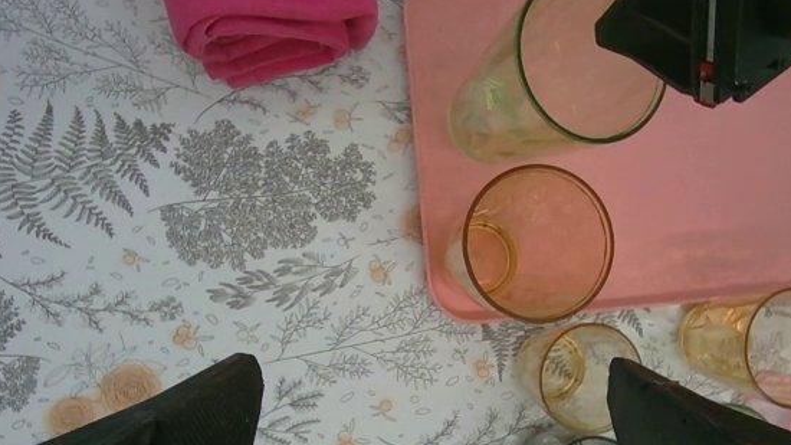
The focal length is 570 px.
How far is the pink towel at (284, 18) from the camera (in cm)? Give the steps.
Real span ≈ 13.0 cm
Opposite edges: (170, 18), (376, 18)
Span in the image = 376 - 170 = 206 px
Distance = focal length * real span / span in the image = 570 * 13.0 / 206 = 36.0 cm
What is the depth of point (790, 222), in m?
0.479
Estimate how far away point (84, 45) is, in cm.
38.9
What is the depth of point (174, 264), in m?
0.398
